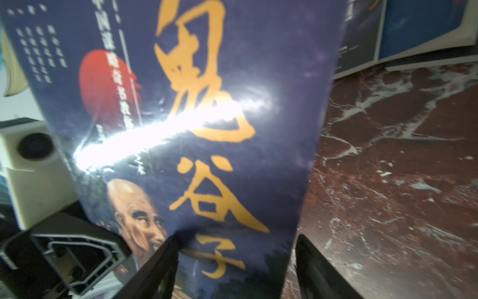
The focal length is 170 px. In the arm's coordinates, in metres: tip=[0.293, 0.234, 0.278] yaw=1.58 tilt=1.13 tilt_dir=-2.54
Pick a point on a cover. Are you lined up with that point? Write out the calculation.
Cover: at (181, 92)
Going straight down, the gripper lands at: (368, 230)
Gap right in the picture ≈ 0.028 m, ignoring height (the point only appears left of the landing spot because of the viewpoint)
Gap up in the picture ≈ 0.053 m
Picture right, in the arm's axes = (cos(yaw), sin(yaw)) = (cos(1.58), sin(1.58)) = (-0.009, 1.000)
Picture up, in the arm's axes = (-sin(yaw), cos(yaw)) = (-1.000, -0.009)
Move = gap right * picture right + gap up * picture up = 0.028 * (-0.009, 1.000) + 0.053 * (-1.000, -0.009) = (-0.053, 0.028) m
Goal = tip + move = (0.293, 0.234) + (-0.053, 0.028) = (0.240, 0.262) m
Distance to move = sqrt((-0.053)^2 + 0.028^2) = 0.060 m
Lined up (within 0.02 m)? 0.060 >= 0.02, so no
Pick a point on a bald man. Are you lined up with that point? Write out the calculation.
Bald man: at (143, 233)
Going straight down, the gripper lands at: (368, 230)
Gap right in the picture ≈ -0.046 m
Gap up in the picture ≈ 0.003 m
Picture right, in the arm's axes = (cos(yaw), sin(yaw)) = (cos(1.58), sin(1.58)) = (-0.009, 1.000)
Picture up, in the arm's axes = (-sin(yaw), cos(yaw)) = (-1.000, -0.009)
Move = gap right * picture right + gap up * picture up = -0.046 * (-0.009, 1.000) + 0.003 * (-1.000, -0.009) = (-0.003, -0.046) m
Goal = tip + move = (0.293, 0.234) + (-0.003, -0.046) = (0.290, 0.188) m
Distance to move = sqrt((-0.003)^2 + (-0.046)^2) = 0.046 m
Lined up (within 0.02 m)? 0.046 >= 0.02, so no
